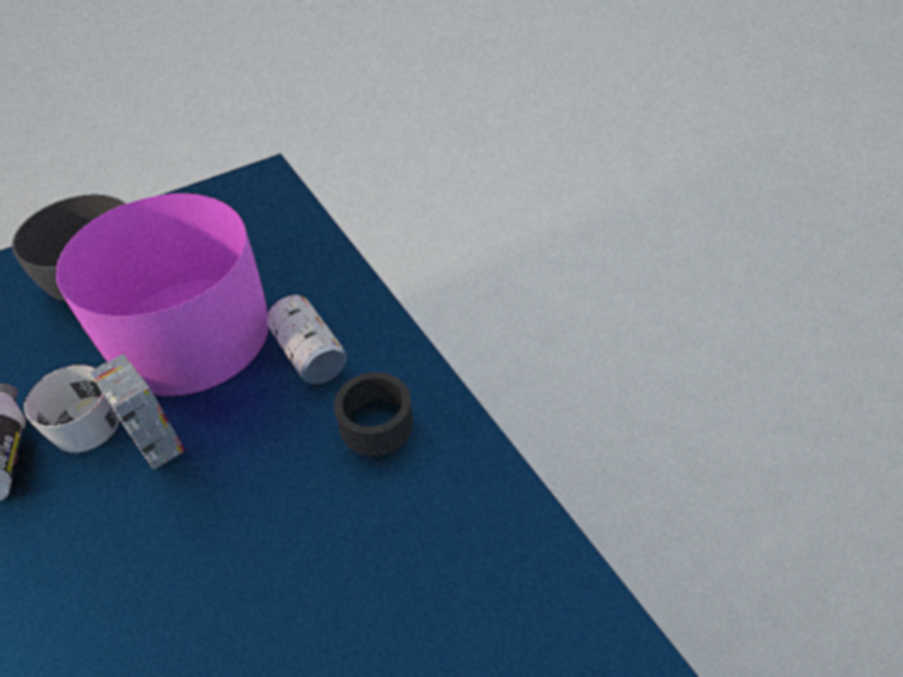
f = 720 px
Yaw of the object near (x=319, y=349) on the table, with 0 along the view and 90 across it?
31°
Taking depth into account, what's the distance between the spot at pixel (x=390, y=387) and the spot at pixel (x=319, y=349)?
10.5 cm
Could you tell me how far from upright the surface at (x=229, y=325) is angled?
2°
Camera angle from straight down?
42°
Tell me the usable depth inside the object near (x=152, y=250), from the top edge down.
15.9 cm
